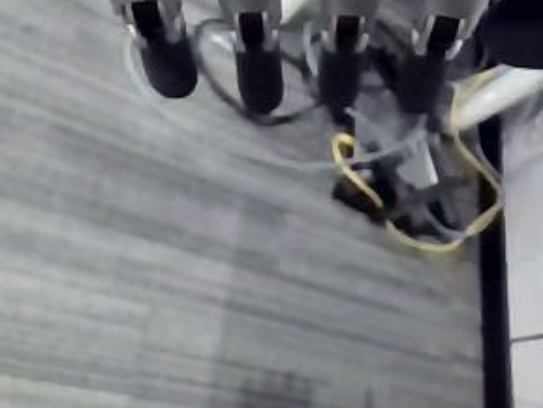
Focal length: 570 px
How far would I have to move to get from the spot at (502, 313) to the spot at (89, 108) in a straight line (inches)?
27
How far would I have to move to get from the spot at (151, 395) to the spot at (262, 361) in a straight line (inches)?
6
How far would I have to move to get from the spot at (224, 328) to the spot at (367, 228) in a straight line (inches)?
11
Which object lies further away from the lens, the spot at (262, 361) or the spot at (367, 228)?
spot at (367, 228)
